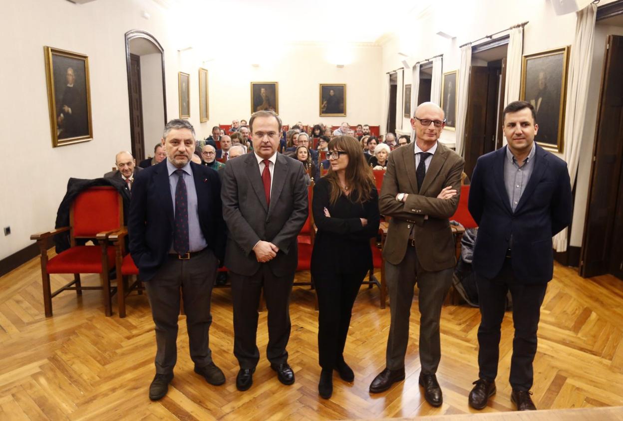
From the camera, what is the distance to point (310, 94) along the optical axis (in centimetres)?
2002

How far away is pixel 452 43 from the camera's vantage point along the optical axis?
1051cm

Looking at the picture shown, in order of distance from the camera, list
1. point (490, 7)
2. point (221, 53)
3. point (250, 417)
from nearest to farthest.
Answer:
point (250, 417) < point (490, 7) < point (221, 53)

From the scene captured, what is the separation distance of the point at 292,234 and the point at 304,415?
1.19m

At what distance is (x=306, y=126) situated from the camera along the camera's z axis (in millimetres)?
18219

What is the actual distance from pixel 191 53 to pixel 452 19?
8.68m

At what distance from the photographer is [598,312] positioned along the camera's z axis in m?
4.68

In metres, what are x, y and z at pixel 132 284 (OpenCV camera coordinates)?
(-2.00, 0.83, 5.21)

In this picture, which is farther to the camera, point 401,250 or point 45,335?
point 45,335

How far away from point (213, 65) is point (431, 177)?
17.5 metres

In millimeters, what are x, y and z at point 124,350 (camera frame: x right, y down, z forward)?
(-1584, 1187, 3957)

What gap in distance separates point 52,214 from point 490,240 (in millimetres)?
6463

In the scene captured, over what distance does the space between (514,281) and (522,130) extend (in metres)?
0.94

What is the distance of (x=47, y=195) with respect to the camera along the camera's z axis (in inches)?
271

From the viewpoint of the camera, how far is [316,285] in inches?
125

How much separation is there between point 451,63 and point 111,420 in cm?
1000

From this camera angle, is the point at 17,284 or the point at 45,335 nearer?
the point at 45,335

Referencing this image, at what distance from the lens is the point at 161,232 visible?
306cm

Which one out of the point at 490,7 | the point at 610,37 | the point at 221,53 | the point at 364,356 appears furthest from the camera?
the point at 221,53

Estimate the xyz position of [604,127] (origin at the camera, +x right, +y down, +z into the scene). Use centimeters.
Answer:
(343, -97, 546)

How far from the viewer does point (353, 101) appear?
2020 cm

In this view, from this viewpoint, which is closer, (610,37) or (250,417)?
(250,417)

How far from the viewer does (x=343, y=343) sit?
11.1 feet
